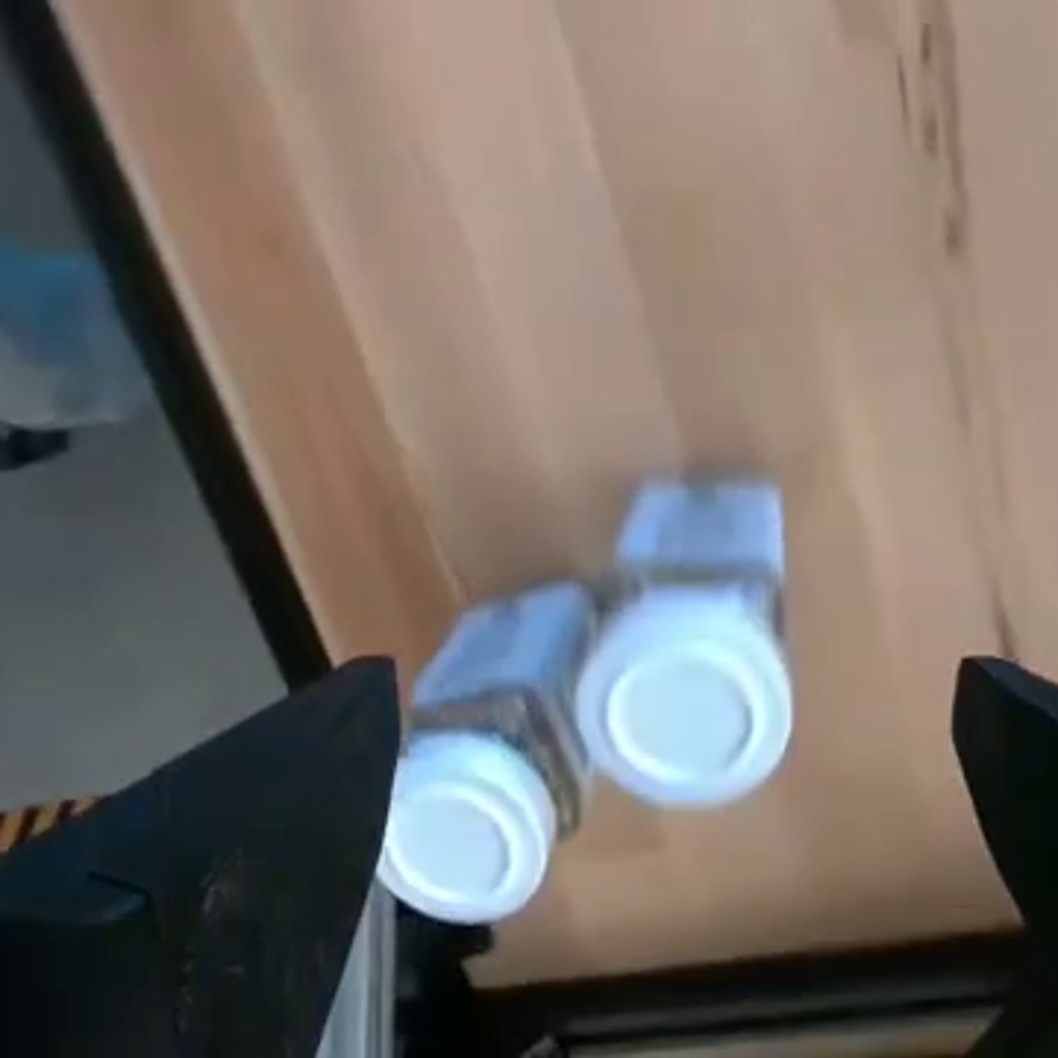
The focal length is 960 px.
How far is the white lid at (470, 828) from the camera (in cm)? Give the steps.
Actual size ≈ 4.6 cm
Endpoints: (452, 922), (489, 734)
Apparent size = √((489 - 452)² + (922 - 734)²) = 192 px
Distance from the camera = focal length · actual size / apparent size = 960 · 4.6 / 192 = 23.0 cm
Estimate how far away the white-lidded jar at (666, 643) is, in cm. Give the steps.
Actual size ≈ 3.8 cm
Endpoints: (595, 643), (783, 643)
Apparent size = 783 - 595 = 188 px
Distance from the camera = focal length · actual size / apparent size = 960 · 3.8 / 188 = 19.4 cm
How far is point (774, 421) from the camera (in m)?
0.28
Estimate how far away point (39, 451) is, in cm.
115.1
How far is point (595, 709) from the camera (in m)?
0.20
